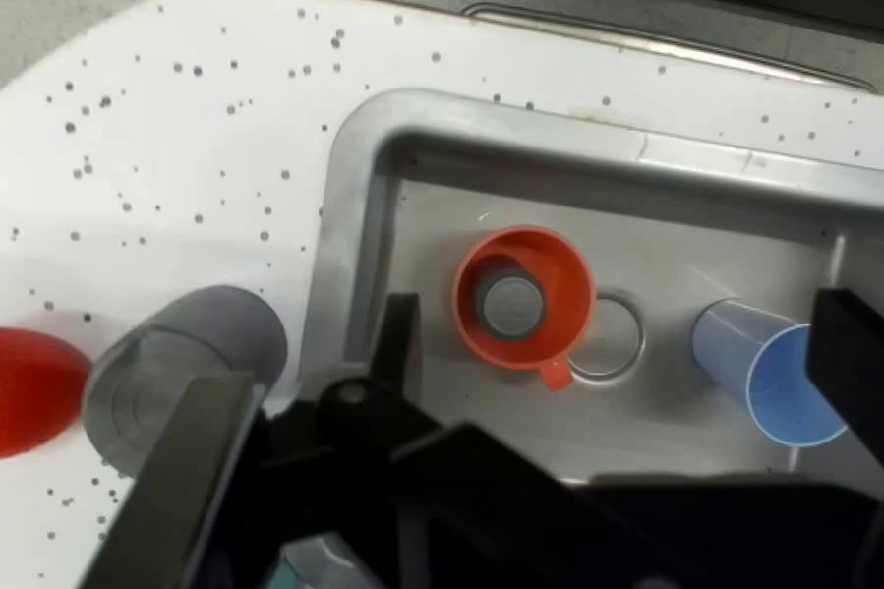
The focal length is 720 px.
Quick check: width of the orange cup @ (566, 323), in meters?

0.059 meters

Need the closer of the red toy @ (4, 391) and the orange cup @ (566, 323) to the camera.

the red toy

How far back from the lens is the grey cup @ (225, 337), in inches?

8.2 inches

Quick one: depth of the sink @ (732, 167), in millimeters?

260 millimeters

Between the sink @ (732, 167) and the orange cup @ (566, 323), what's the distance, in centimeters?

8.4 centimeters

